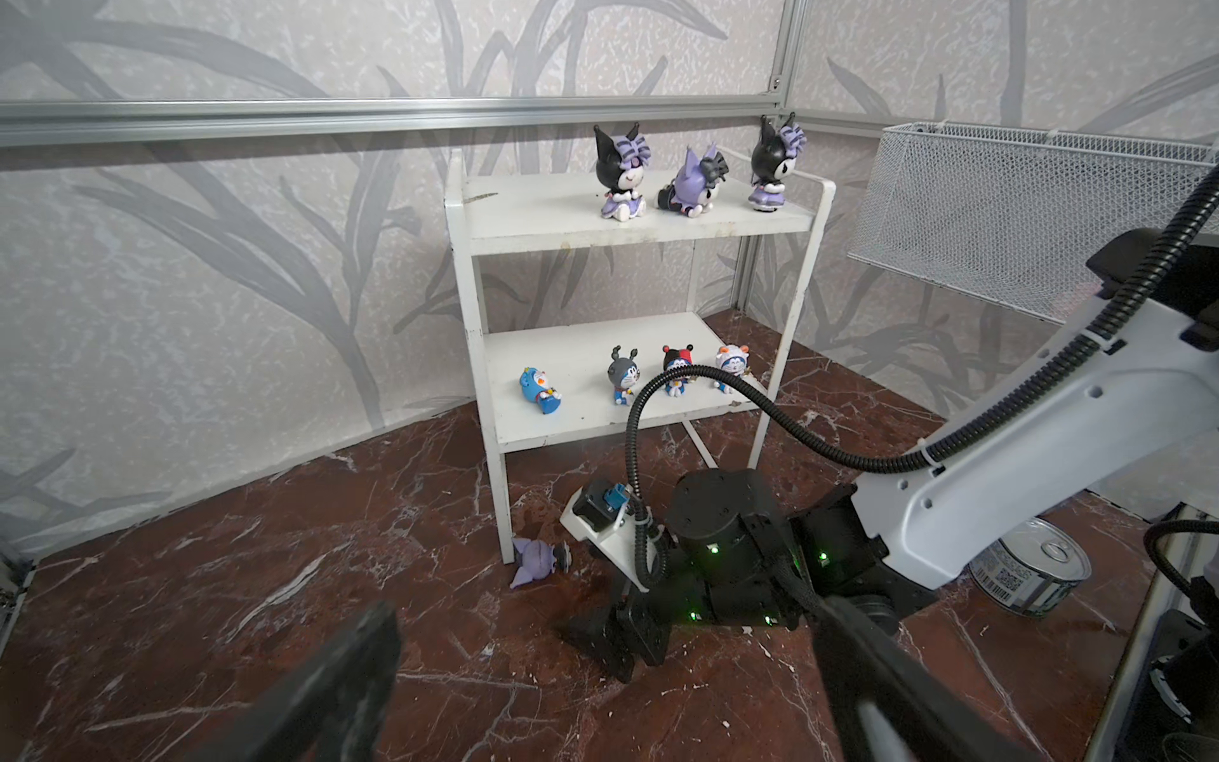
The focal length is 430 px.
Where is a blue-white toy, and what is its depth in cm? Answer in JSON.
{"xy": [535, 387], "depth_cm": 41.4}
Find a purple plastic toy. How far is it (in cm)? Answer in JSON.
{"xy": [776, 149], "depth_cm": 32.4}
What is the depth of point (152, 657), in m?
0.393
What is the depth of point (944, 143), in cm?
62.1
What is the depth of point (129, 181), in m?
0.413
